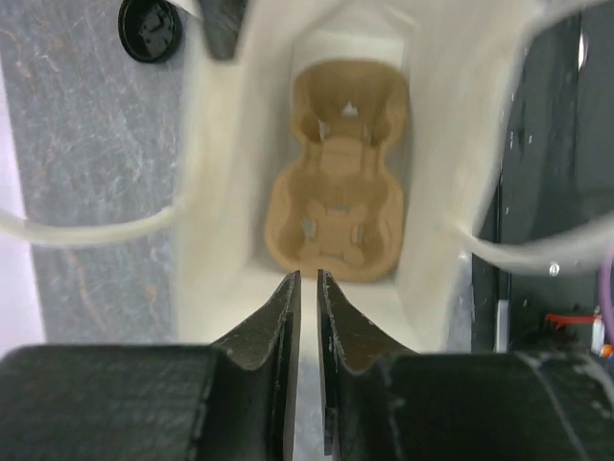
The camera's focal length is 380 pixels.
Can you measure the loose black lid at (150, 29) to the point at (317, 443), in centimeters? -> 58
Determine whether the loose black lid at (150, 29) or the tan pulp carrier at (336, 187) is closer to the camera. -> tan pulp carrier
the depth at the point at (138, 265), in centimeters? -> 56
